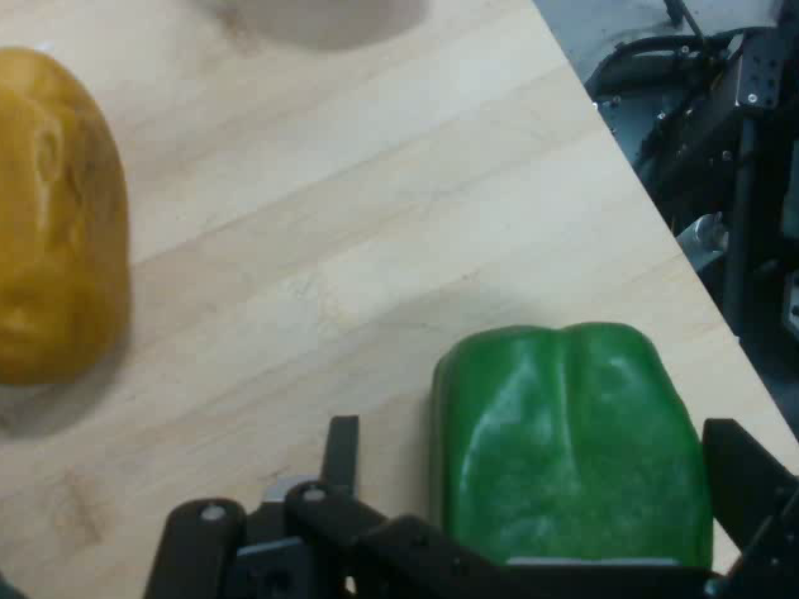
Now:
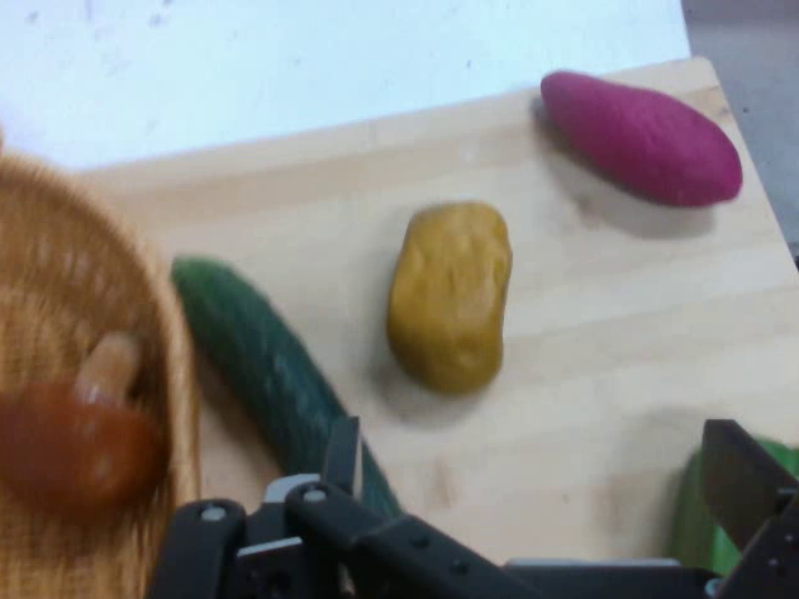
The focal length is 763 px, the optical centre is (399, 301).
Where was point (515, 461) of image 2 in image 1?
[194, 445]
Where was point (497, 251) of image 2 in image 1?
[40, 119]
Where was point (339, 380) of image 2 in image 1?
out of view
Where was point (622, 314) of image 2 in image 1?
[316, 177]
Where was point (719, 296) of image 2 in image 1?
[452, 115]
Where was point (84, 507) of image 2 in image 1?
out of view
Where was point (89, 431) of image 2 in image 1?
out of view
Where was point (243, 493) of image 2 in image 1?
out of view
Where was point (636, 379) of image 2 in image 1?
[353, 270]
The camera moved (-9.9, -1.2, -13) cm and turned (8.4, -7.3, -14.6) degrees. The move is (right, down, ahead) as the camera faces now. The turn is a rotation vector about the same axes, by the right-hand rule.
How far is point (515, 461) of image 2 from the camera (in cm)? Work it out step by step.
In image 1: (194, 445)
Lens distortion: small
With the camera's turn undone = (194, 445) rotated by (-8.4, 7.3, 14.6) degrees = (246, 513)
Parallax in x = 246 - 515 = -269 px
Pixels from centre = 246 - 399 = -153 px
Depth = (focal length * move right - pixels from centre * move ahead) / parallax = (763 * (-9.9) - (-153) * (-13)) / (-269) = (-7553.7 - 1989) / (-269) = -9542.7 / (-269) = 35.5 cm
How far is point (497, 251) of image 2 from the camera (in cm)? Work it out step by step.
In image 1: (40, 119)
Lens distortion: small
With the camera's turn undone = (40, 119) rotated by (-8.4, 7.3, 14.6) degrees = (199, 173)
Parallax in x = 199 - 497 = -298 px
Pixels from centre = 199 - 399 = -200 px
Depth = (focal length * move right - pixels from centre * move ahead) / parallax = (763 * (-9.9) - (-200) * (-13)) / (-298) = (-7553.7 - 2600) / (-298) = -10153.7 / (-298) = 34.1 cm
